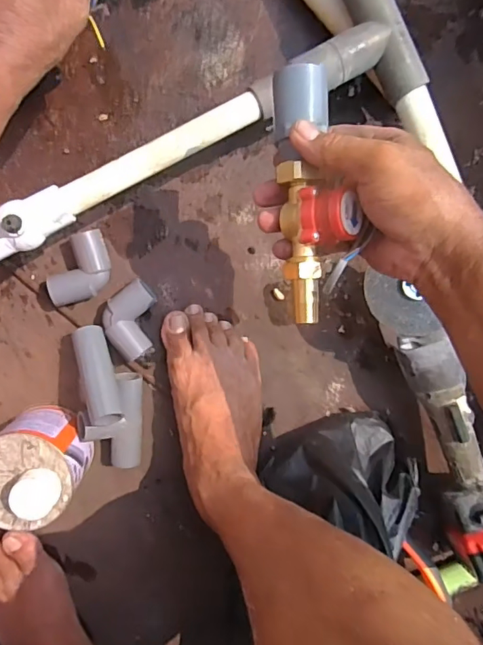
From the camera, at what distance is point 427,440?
1.935 feet

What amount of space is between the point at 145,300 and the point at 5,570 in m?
0.351

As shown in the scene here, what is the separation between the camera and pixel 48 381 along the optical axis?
55.7 cm

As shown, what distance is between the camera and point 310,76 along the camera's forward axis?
0.348m

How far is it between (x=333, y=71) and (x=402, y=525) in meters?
0.445

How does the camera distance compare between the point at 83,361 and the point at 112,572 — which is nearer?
the point at 83,361

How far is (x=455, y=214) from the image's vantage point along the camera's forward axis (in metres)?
0.294

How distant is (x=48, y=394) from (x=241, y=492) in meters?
0.260

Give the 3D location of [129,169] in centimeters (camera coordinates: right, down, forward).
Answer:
(-9.9, -13.6, 43.7)

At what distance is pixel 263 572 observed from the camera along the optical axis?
0.341 m

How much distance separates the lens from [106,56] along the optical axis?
0.512 metres

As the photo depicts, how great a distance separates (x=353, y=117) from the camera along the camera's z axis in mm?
539

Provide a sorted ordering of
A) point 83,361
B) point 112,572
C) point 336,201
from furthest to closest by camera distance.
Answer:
point 112,572 → point 83,361 → point 336,201

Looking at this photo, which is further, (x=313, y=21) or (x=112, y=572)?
(x=112, y=572)

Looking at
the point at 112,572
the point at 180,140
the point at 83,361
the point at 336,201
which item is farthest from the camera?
the point at 112,572

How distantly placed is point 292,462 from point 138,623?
0.951ft

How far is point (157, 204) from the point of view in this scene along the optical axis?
53.4 centimetres

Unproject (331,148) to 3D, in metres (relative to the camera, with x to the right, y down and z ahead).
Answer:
(0.058, -0.112, 0.317)

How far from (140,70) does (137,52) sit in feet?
0.059

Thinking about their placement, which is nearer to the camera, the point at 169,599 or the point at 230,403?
the point at 230,403

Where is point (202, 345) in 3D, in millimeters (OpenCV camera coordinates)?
(-42, 25, 526)

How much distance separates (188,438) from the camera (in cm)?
51.0

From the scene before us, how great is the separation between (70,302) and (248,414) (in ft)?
0.736
